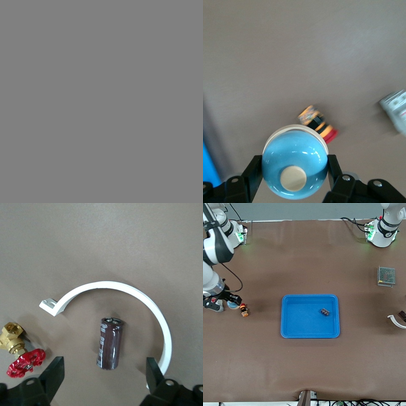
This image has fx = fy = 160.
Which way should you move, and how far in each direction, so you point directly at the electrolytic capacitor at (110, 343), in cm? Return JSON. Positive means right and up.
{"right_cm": 0.4, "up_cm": 1.4}
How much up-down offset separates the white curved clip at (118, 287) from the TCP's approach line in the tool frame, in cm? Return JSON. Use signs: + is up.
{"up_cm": 8.2}
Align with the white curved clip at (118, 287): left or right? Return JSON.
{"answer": "right"}
